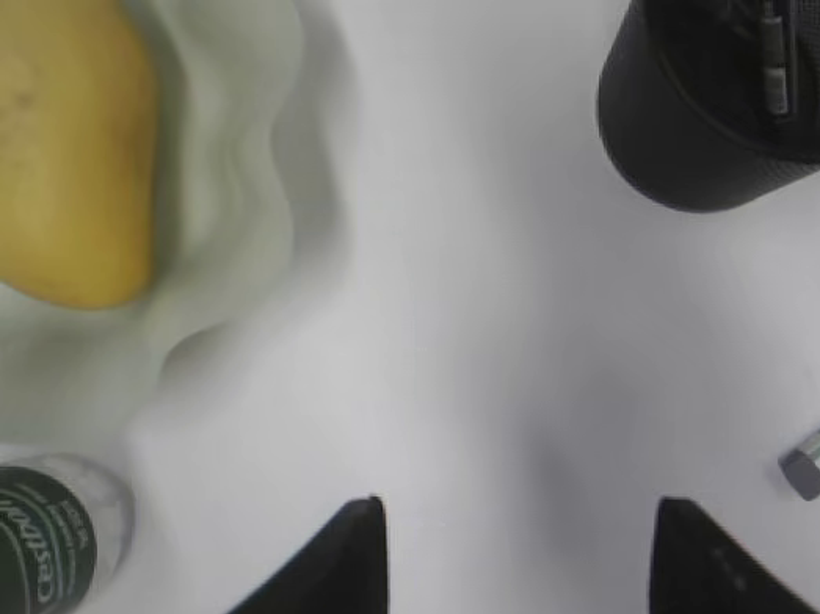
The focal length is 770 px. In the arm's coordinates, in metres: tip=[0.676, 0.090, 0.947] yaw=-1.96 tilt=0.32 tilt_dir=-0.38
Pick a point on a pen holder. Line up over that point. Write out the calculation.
Pen holder: at (784, 94)
Where the gripper would land: (510, 415)
Error right in the picture ≈ 0.084 m
Error up in the picture ≈ 0.107 m
Picture right, in the arm's axes = (cos(yaw), sin(yaw)) = (cos(-1.96), sin(-1.96)) = (-0.379, -0.925)
Picture up, in the arm's axes = (-sin(yaw), cos(yaw)) = (0.925, -0.379)
Move = error right × picture right + error up × picture up = 0.084 × (-0.379, -0.925) + 0.107 × (0.925, -0.379) = (0.067, -0.118) m
New position = tip + move = (0.676, 0.090) + (0.067, -0.118) = (0.743, -0.028) m
Length of the move = √(0.067² + (-0.118)²) = 0.136 m
Lined up before moving (within 0.02 m)? 0.136 ≥ 0.02, so no
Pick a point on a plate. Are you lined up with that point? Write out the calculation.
Plate: at (237, 205)
Where the gripper would land: (510, 415)
Error right in the picture ≈ -0.088 m
Error up in the picture ≈ 0.071 m
Picture right, in the arm's axes = (cos(yaw), sin(yaw)) = (cos(-1.96), sin(-1.96)) = (-0.379, -0.925)
Picture up, in the arm's axes = (-sin(yaw), cos(yaw)) = (0.925, -0.379)
Move = error right × picture right + error up × picture up = -0.088 × (-0.379, -0.925) + 0.071 × (0.925, -0.379) = (0.099, 0.054) m
New position = tip + move = (0.676, 0.090) + (0.099, 0.054) = (0.775, 0.144) m
Length of the move = √(0.099² + 0.054²) = 0.113 m
Lined up (within 0.02 m)? 0.113 ≥ 0.02, so no
